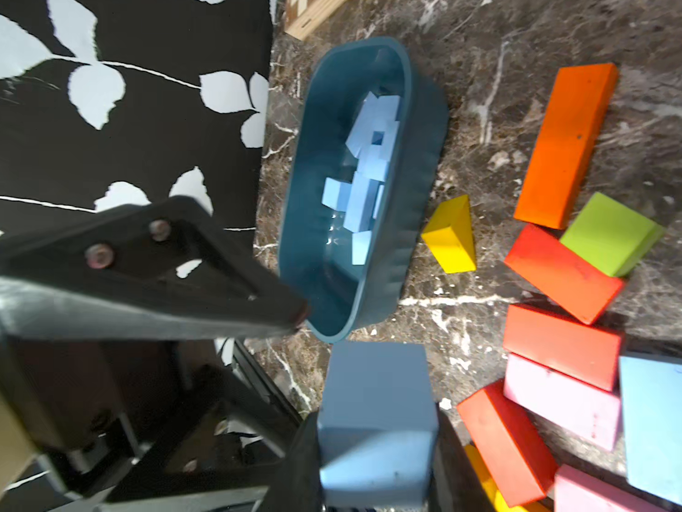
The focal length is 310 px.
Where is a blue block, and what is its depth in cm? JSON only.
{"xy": [667, 470], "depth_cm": 14.7}
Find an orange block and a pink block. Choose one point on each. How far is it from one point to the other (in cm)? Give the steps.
Orange block: at (584, 84), depth ≈ 18.0 cm
Pink block: at (572, 403), depth ≈ 17.8 cm
Offset across the image ≈ 17.2 cm
Depth offset = 18.0 - 17.8 = 0.2 cm
Distance = √(offset across the image² + depth offset²) = √(17.2² + 0.2²) = 17.2 cm
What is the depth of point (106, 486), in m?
0.13
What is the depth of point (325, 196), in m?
0.36
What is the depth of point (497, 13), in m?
0.24
